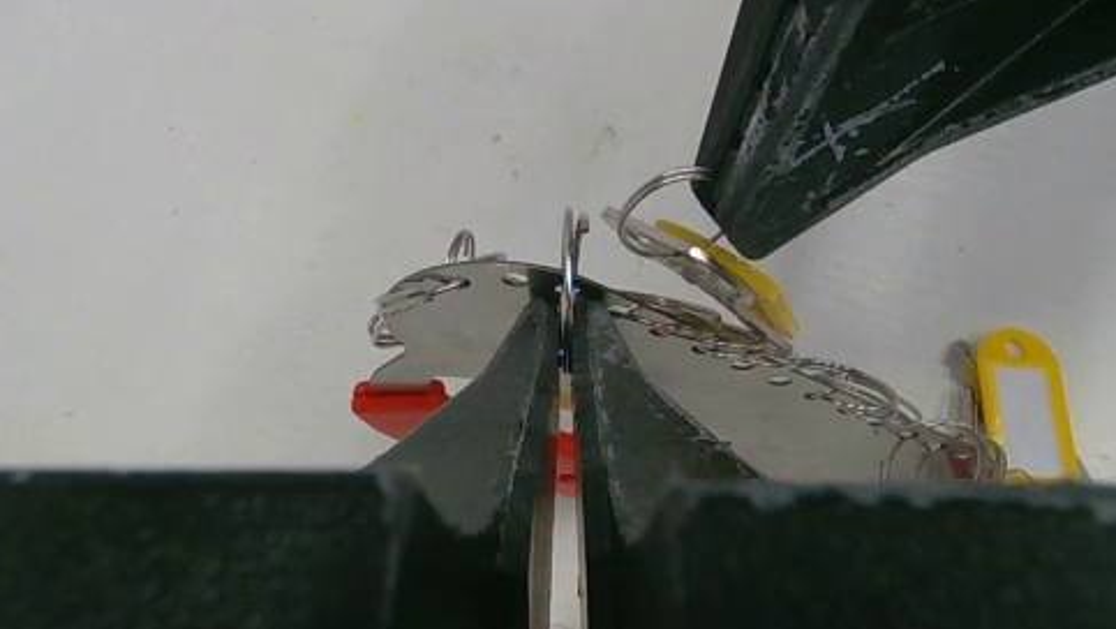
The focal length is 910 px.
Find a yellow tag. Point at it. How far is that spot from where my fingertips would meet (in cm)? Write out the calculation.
Where the fingertips would meet: at (572, 320), depth ≈ 14.9 cm
Yellow tag: at (1020, 375), depth ≈ 24.3 cm
Ahead = object depth - fingertip depth = 24.3 - 14.9 = 9.4 cm
Right of the fingertips ≈ 12.1 cm
Down from the fingertips ≈ 2.7 cm
Total distance = √(ahead² + right² + down²) = √(9.4² + 12.1² + 2.7²) = 15.6 cm
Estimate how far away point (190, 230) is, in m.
0.325
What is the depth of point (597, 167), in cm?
30.4
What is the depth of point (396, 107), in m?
0.332
